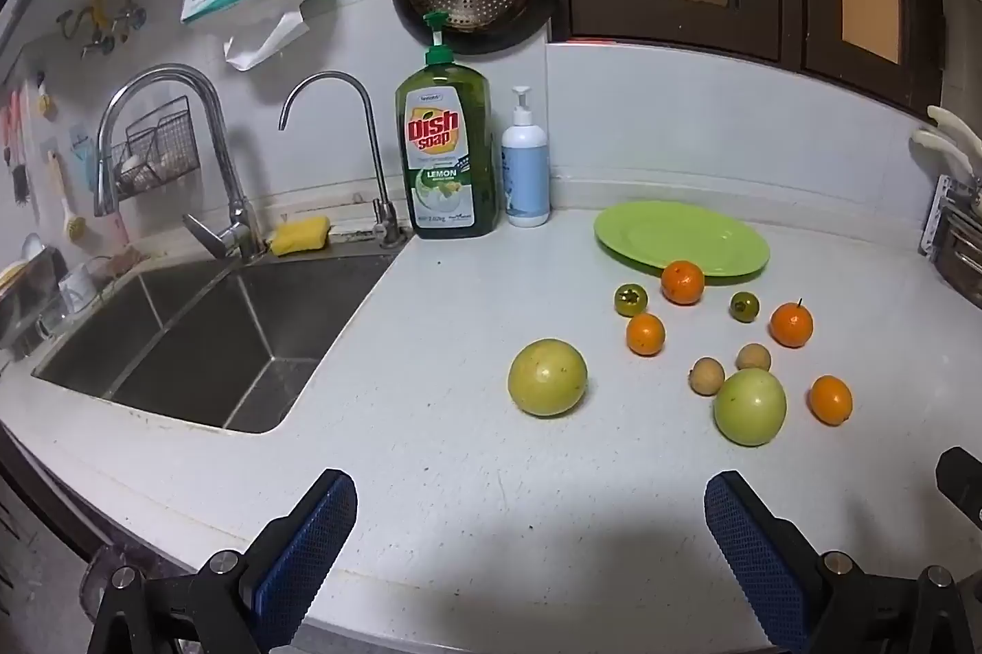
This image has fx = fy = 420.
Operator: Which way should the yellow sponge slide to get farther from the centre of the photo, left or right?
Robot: Left.
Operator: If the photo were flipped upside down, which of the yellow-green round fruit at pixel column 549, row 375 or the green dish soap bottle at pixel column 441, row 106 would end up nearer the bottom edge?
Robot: The green dish soap bottle.
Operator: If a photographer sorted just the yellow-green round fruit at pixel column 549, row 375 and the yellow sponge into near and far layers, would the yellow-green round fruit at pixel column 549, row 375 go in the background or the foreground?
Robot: The foreground.
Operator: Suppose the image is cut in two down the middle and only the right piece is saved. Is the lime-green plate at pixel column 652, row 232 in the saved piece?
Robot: Yes.
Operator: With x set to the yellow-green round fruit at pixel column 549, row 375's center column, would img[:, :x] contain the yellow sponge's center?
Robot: Yes.
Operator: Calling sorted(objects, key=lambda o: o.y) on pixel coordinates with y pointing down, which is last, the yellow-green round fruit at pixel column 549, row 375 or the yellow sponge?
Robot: The yellow-green round fruit.
